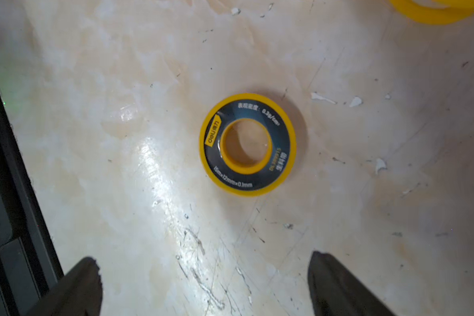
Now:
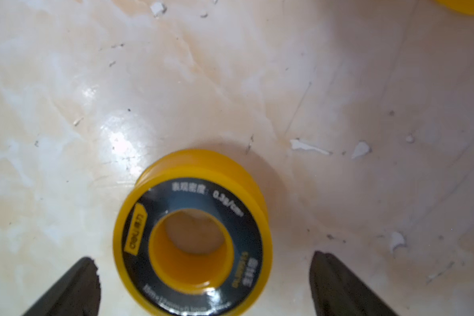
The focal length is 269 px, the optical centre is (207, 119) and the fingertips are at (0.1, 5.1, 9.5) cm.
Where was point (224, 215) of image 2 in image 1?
[267, 124]
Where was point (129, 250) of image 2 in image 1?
[207, 143]
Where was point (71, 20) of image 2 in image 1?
[184, 15]
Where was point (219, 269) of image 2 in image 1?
[261, 161]
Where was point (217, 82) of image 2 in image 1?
[267, 55]
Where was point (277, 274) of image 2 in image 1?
[297, 180]
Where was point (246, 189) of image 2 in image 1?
[283, 112]
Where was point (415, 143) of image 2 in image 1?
[391, 99]
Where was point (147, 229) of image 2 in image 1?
[220, 130]
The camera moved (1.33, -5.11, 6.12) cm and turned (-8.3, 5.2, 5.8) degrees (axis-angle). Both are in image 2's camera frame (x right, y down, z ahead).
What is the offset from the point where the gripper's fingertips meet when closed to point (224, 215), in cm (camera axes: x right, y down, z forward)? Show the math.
Same point in image 1: (267, 124)
Lens distortion: small
With the camera's turn undone = (267, 124) rotated by (8.3, -5.2, -5.8) degrees = (240, 80)
Shift in y = 80 - 215 = -135 px
Pixels from centre = 80 - 119 = -39 px
Depth = (focal length × move down - pixels from centre × move ahead) / shift = (269 × (-5.11) - (-39) × 6.12) / (-135) = (-1374.59 - (-238.68)) / (-135) = -1135.91 / (-135) = 8.4 cm
Right of the camera ≈ 0.5 cm
Down from the camera ≈ 2.8 cm
Offset = (right, down, depth) - fingertips = (0.5, 2.8, 8.4) - (0.1, 5.1, 9.5) = (0.4, -2.3, -1.1) cm
Between the fingers? no
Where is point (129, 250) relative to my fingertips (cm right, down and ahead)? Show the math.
Same point in image 1: (207, 143)
Lens distortion: small
With the camera's turn undone = (207, 143) rotated by (8.3, -5.2, -5.8) degrees = (183, 105)
Shift in y = 105 - 250 = -145 px
Pixels from centre = 105 - 119 = -14 px
Depth = (focal length × move down - pixels from centre × move ahead) / shift = (269 × (-5.11) - (-14) × 6.12) / (-145) = (-1374.59 - (-85.68)) / (-145) = -1288.91 / (-145) = 8.9 cm
Right of the camera ≈ -2.6 cm
Down from the camera ≈ 4.0 cm
Offset = (right, down, depth) - fingertips = (-2.6, 4.0, 8.9) - (0.1, 5.1, 9.5) = (-2.7, -1.1, -0.6) cm
Between the fingers? maybe
